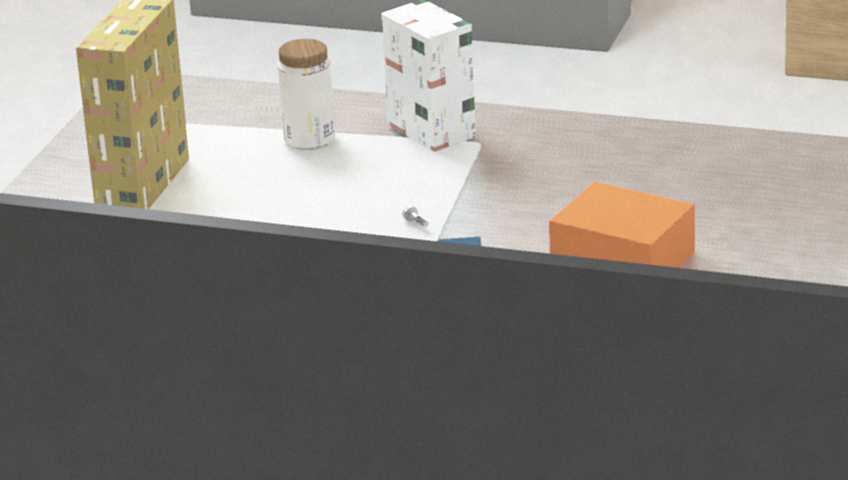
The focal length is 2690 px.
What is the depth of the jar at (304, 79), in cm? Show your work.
True size ≈ 13.5 cm
Edges: (301, 39), (310, 149)
Size in pixels = √((310 − 301)² + (149 − 39)²) = 110 px
Distance = focal length × true size ÷ size in pixels = 2690 × 13.5 ÷ 110 = 330.1 cm
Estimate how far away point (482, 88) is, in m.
4.997
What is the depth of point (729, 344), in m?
2.435
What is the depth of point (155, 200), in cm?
322.6
